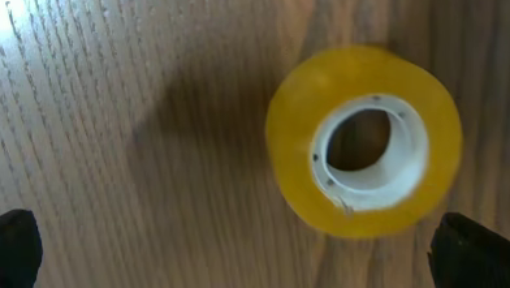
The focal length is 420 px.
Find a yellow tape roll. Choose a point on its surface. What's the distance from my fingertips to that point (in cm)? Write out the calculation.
Where the fingertips would meet: at (228, 235), depth ≈ 9.5 cm
Yellow tape roll: at (366, 202), depth ≈ 12.4 cm
Ahead = object depth - fingertip depth = 12.4 - 9.5 = 2.9 cm
Right of the fingertips ≈ 4.0 cm
Down from the fingertips ≈ 0.1 cm
Distance = √(ahead² + right² + down²) = √(2.9² + 4.0² + 0.1²) = 4.9 cm
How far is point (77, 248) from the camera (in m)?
0.141
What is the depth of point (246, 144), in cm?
13.3
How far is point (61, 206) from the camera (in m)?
0.136
